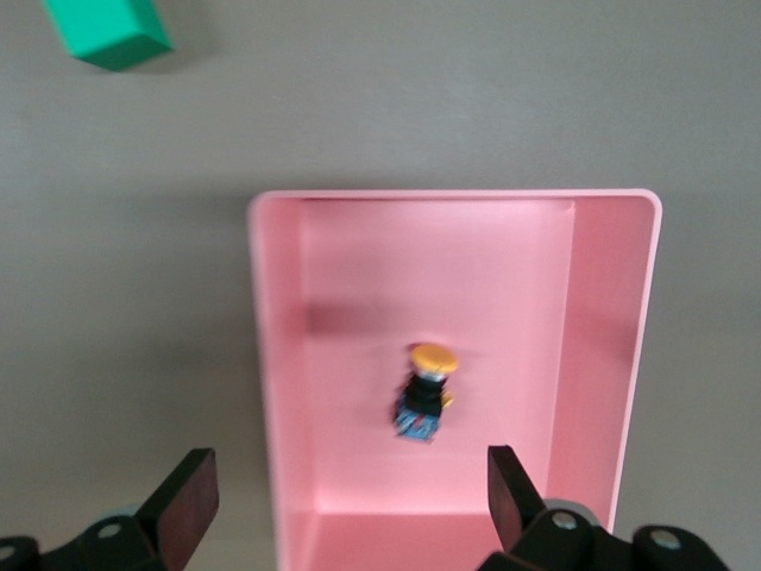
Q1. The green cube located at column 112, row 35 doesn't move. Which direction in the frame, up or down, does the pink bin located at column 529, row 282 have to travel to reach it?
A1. up

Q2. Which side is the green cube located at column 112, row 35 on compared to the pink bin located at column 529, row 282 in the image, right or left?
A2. left

